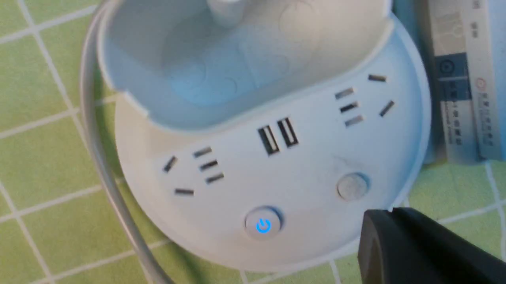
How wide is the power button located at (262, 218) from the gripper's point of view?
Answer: I'd put it at 1.5 cm.
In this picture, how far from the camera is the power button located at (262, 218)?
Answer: Looks like 15.3 cm.
